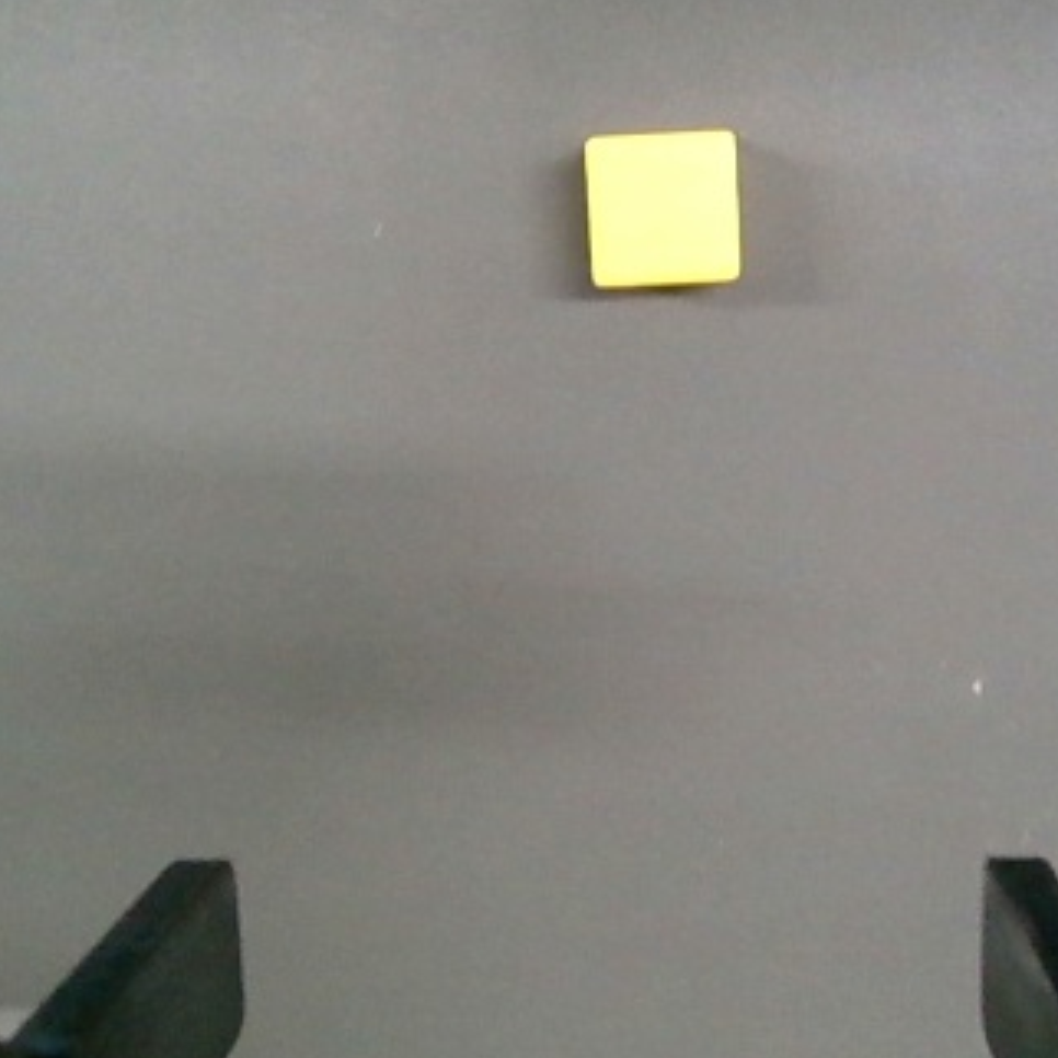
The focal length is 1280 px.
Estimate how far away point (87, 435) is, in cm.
49.2
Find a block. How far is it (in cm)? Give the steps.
Location: (665, 211)
Edges: (583, 214), (740, 207)
Apparent size = sqrt((740 - 583)**2 + (214 - 207)**2) = 157 px
Physical size ~ 5.3 cm
Depth = focal length * physical size / apparent size = 1280 * 5.3 / 157 = 43.2 cm
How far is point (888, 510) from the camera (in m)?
0.497
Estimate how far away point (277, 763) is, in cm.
52.2
